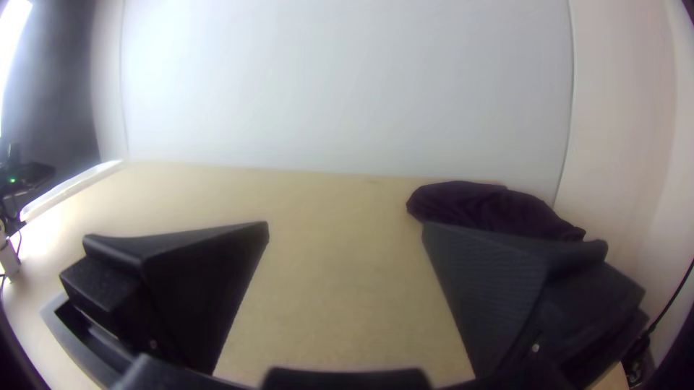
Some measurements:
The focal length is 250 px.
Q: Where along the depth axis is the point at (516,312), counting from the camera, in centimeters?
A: Around 4 cm
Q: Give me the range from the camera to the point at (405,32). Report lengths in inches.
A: Around 22 in
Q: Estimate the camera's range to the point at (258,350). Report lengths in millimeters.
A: Around 168 mm
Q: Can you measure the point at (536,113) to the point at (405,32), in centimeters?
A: Around 44 cm
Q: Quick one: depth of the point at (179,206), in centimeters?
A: Around 42 cm
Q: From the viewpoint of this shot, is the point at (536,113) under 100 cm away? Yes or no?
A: Yes
